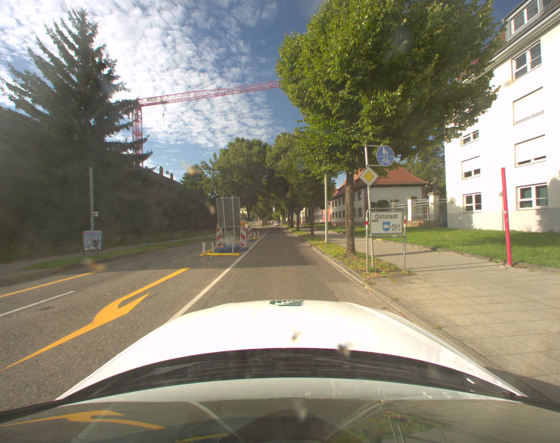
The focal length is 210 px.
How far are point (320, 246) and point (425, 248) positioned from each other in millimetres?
4662

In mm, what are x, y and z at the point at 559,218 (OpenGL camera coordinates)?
(14921, 81, -11365)

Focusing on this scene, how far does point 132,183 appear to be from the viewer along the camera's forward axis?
16830 mm

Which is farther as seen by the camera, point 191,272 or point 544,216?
point 544,216

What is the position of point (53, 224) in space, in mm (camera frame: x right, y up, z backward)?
(-16789, -321, -15240)

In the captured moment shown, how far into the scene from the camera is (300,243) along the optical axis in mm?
14276

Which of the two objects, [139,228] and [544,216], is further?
[139,228]

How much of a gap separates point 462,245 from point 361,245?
4112 mm

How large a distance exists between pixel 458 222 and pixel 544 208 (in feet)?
19.1

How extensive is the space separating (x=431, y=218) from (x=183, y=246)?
22.5m

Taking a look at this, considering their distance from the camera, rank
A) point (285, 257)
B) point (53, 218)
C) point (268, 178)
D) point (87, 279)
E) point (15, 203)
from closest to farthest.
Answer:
1. point (87, 279)
2. point (285, 257)
3. point (15, 203)
4. point (53, 218)
5. point (268, 178)

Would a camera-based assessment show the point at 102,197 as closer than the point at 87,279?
No

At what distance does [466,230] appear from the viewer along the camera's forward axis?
14.2m

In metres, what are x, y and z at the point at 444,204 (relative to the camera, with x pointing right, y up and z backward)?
(15.65, 1.55, -20.36)

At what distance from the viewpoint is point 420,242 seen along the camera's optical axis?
9702 mm

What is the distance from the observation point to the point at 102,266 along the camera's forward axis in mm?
7696

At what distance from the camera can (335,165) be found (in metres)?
7.42

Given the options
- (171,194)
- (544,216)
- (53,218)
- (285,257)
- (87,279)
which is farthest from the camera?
(171,194)

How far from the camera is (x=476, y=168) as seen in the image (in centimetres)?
1611

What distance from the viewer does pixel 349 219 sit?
7957 mm

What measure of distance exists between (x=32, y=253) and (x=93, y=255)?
3.37m

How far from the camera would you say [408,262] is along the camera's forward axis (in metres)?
6.58

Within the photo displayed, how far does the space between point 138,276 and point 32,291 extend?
2125 millimetres
